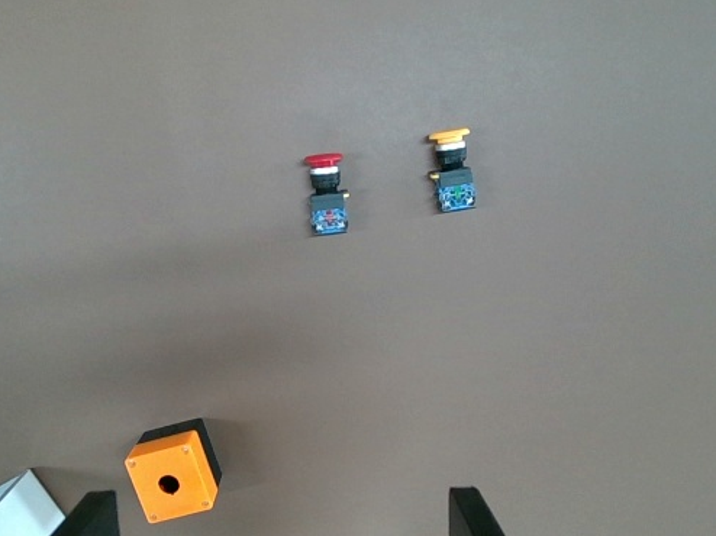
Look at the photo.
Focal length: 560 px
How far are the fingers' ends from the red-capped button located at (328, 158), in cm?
41.8 cm
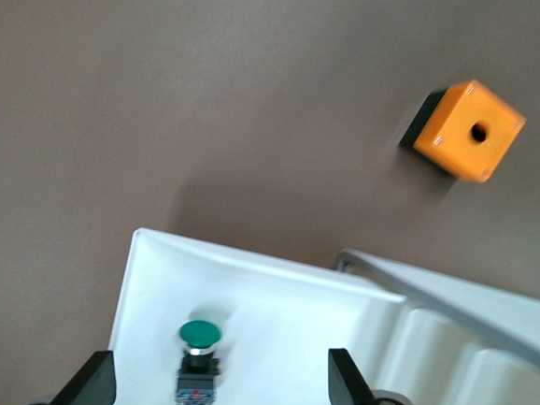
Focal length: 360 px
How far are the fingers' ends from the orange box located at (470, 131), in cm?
35.3 cm
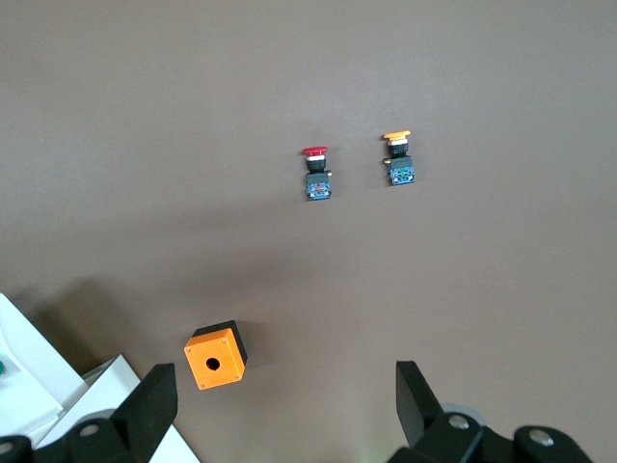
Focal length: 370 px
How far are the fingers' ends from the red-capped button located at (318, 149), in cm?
42.9 cm
